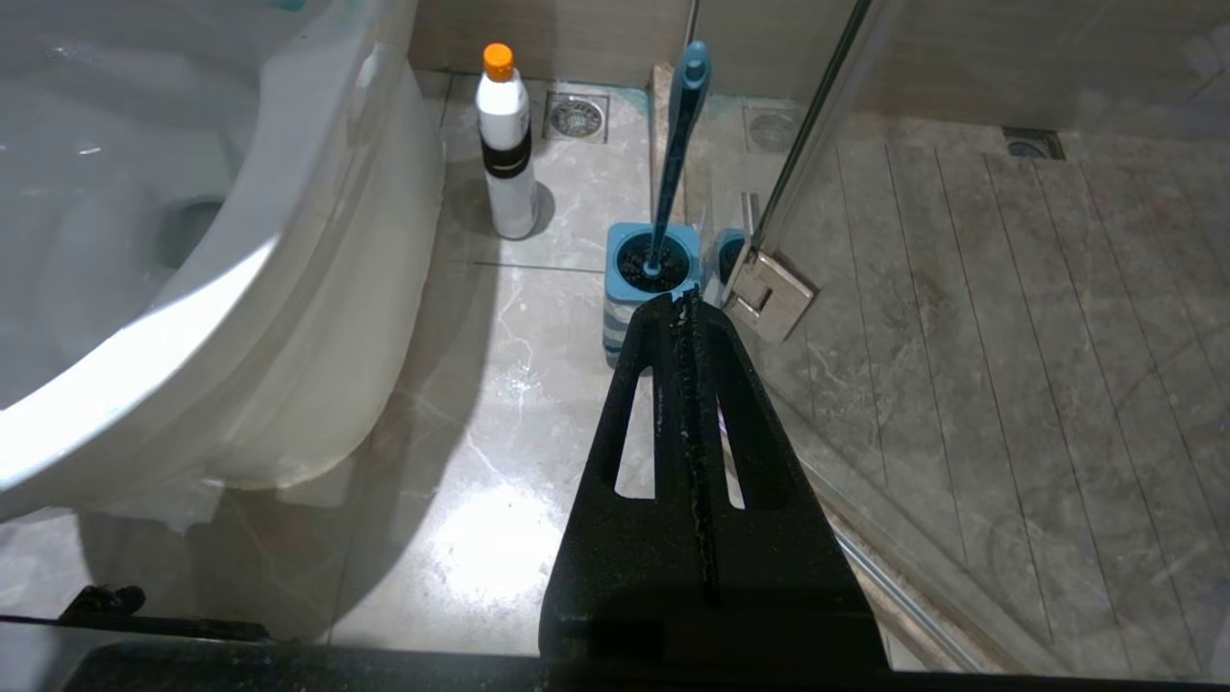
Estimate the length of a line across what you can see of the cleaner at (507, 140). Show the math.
Real size ≈ 5.5 cm
Endpoints: (482, 144), (530, 138)
Apparent size = √((530 − 482)² + (144 − 138)²) = 48 px
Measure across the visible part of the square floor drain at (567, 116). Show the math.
Real size ≈ 9.4 cm
Endpoints: (545, 115), (606, 119)
Apparent size = √((606 − 545)² + (119 − 115)²) = 61 px
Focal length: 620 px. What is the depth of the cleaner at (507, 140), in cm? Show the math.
Distance from the camera = focal length × real size / apparent size = 620 × 5.5 / 48 = 71.0 cm
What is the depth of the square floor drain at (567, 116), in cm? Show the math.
Distance from the camera = focal length × real size / apparent size = 620 × 9.4 / 61 = 95.5 cm
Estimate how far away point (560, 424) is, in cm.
73.5
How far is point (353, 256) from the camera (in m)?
0.558
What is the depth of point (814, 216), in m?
0.398
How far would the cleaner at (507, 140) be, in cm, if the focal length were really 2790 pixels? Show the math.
Distance from the camera = focal length × real size / apparent size = 2790 × 5.5 / 48 = 319.7 cm
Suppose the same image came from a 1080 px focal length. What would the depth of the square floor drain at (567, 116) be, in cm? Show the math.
Distance from the camera = focal length × real size / apparent size = 1080 × 9.4 / 61 = 166.4 cm
